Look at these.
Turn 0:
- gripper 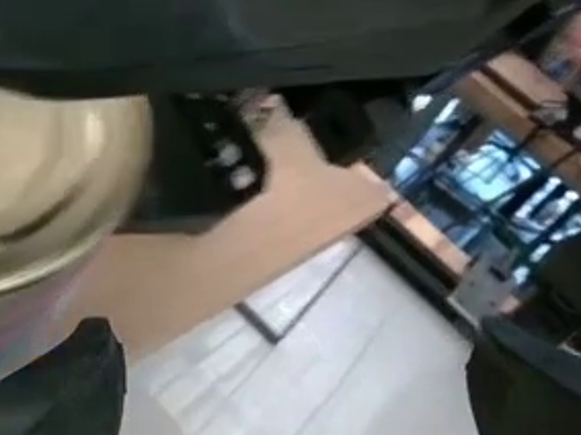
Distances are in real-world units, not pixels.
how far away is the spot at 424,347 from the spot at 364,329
They're about 7.4 cm apart.
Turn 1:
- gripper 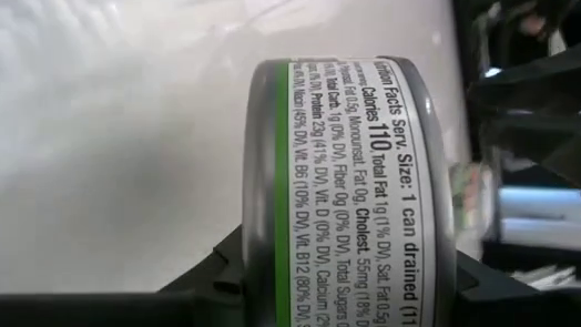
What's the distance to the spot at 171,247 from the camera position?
Around 13.3 cm.
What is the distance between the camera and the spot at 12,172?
9.5 cm.
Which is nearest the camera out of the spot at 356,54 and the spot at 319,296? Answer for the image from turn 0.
Looks like the spot at 356,54.
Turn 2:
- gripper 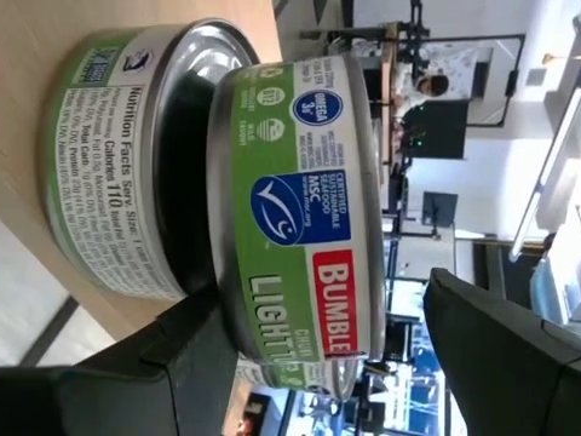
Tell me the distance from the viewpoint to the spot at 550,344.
Depth: 6.2 cm.
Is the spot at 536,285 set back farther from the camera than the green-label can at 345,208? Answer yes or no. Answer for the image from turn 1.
yes
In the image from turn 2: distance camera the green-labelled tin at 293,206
Close to 8.4 cm.
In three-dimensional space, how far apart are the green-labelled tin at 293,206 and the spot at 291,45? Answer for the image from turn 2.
It comes to 323.6 cm.
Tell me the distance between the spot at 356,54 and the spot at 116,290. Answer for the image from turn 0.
It's about 16.1 cm.
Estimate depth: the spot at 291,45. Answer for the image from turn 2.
Depth: 303.3 cm.
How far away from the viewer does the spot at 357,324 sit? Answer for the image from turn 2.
The depth is 9.1 cm.
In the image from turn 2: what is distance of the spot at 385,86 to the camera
It's roughly 294.8 cm from the lens.
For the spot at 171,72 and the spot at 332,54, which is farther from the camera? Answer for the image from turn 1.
I'd go with the spot at 332,54.
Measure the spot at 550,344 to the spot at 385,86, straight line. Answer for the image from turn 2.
The distance is about 313.1 cm.
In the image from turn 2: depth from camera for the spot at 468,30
The camera is 358.8 cm from the spot at 468,30.
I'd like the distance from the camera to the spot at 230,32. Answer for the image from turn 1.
15.5 cm from the camera.
